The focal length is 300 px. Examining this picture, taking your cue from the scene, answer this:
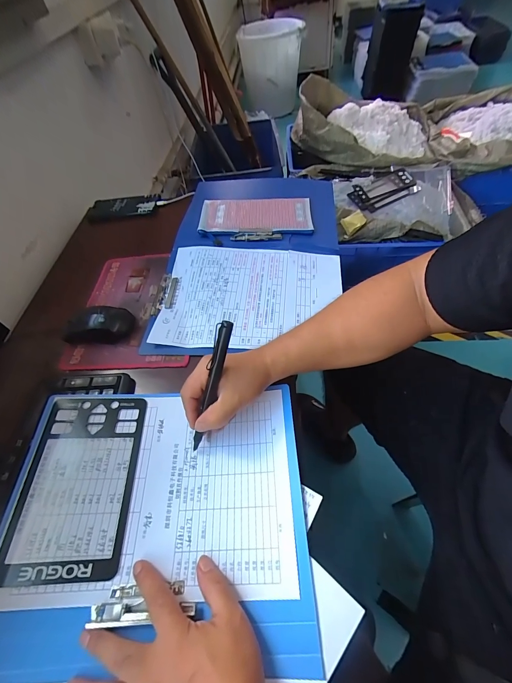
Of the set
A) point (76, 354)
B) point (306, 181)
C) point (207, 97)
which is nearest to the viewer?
point (76, 354)

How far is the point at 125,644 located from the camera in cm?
25.6

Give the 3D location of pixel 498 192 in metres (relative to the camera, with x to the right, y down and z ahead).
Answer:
(0.969, -0.592, 1.205)

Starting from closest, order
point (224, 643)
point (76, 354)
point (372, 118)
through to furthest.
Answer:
point (224, 643), point (76, 354), point (372, 118)

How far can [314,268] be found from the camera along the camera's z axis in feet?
1.717

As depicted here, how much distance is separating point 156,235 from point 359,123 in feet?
3.581

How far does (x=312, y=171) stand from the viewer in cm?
118.4

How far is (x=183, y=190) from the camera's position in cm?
108.3

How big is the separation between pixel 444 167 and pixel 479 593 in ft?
4.294

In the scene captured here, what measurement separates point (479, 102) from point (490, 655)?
1.877m

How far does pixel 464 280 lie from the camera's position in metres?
0.284

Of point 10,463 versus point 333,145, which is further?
point 333,145

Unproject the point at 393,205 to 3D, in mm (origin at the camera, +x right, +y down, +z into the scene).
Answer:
(471, -465, 1035)

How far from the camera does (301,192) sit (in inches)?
26.14

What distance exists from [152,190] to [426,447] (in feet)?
4.184

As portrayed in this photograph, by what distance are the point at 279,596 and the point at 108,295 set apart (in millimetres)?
511

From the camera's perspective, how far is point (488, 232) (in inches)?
10.70

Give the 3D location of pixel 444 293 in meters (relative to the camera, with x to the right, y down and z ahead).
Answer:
(0.191, -0.049, 0.305)

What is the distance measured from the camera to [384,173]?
3.757ft

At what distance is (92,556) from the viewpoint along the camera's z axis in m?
0.305

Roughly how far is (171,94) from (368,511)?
5.760 ft

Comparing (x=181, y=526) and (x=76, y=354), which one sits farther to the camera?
(x=76, y=354)
